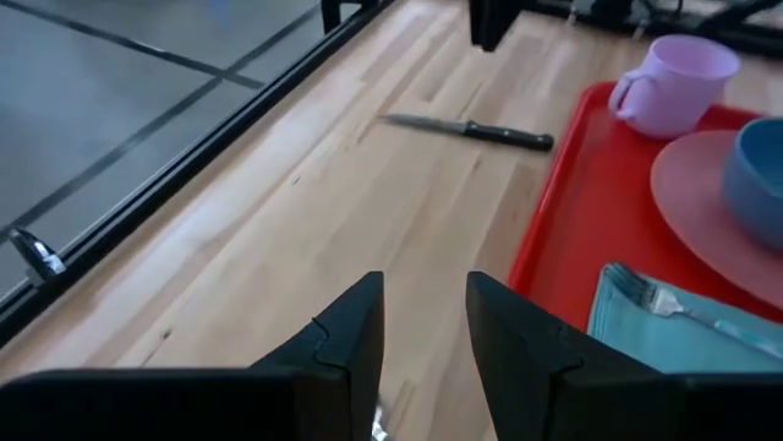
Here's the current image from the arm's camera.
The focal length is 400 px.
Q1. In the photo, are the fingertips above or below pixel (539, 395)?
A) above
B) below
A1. A) above

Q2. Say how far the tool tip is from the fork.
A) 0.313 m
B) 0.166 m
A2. A) 0.313 m

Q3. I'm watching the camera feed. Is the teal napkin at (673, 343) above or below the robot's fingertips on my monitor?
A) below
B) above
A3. A) below

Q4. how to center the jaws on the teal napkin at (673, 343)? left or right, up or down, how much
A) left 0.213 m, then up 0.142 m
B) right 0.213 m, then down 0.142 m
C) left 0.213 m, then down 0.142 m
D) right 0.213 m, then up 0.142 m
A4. B) right 0.213 m, then down 0.142 m

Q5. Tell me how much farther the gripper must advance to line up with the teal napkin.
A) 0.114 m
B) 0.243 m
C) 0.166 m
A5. C) 0.166 m

